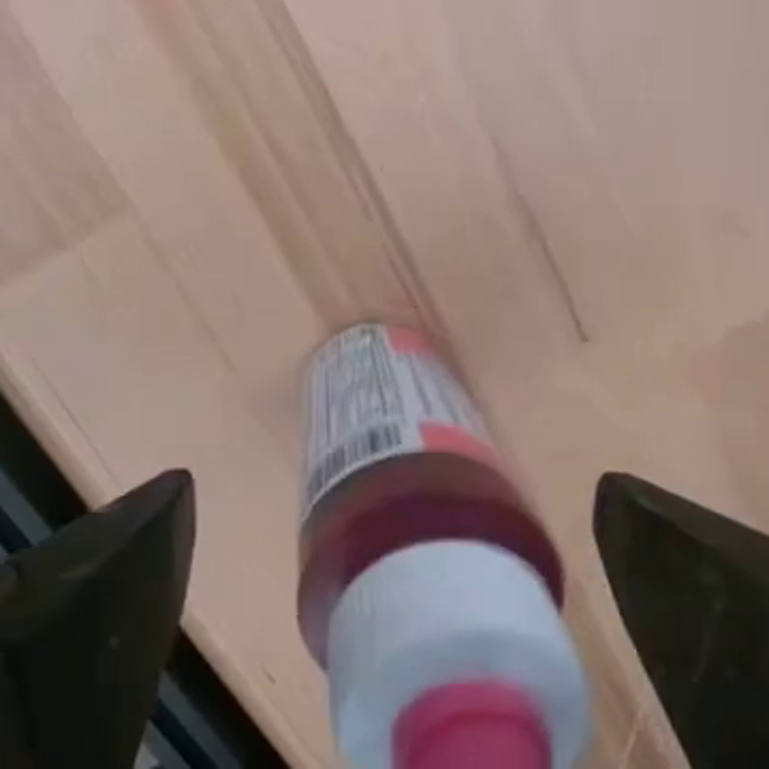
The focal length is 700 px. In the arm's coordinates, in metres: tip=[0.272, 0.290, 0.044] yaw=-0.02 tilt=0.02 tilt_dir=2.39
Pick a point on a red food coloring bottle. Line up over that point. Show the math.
Red food coloring bottle: at (415, 524)
Where the gripper would land: (414, 504)
Error right in the image ~ -0.002 m
Error up in the image ~ 0.007 m, ignoring height (the point only appears below the landing spot because of the viewpoint)
Image right, in the arm's axes = (cos(yaw), sin(yaw)) = (cos(-0.02), sin(-0.02)) = (1.000, -0.020)
Image up, in the arm's axes = (-sin(yaw), cos(yaw)) = (0.020, 1.000)
Move = error right * image right + error up * image up = -0.002 * (1.000, -0.020) + 0.007 * (0.020, 1.000) = (-0.002, 0.007) m
Goal = tip + move = (0.272, 0.290) + (-0.002, 0.007) = (0.270, 0.297) m
Distance to move = sqrt((-0.002)**2 + 0.007**2) = 0.007 m
Lined up before moving (within 0.02 m)? 0.007 < 0.02, so yes
